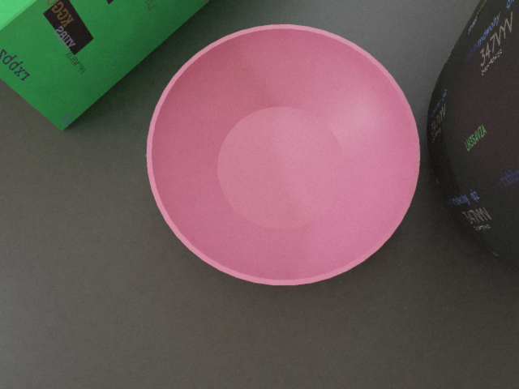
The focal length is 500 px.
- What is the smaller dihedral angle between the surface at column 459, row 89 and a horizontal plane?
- 87 degrees
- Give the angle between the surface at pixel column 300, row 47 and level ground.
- 57 degrees
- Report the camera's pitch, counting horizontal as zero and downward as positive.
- 77 degrees
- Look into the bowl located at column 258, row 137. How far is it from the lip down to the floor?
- 37 millimetres
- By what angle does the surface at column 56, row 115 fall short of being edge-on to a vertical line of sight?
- 0 degrees
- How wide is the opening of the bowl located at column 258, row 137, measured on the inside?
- 139 millimetres
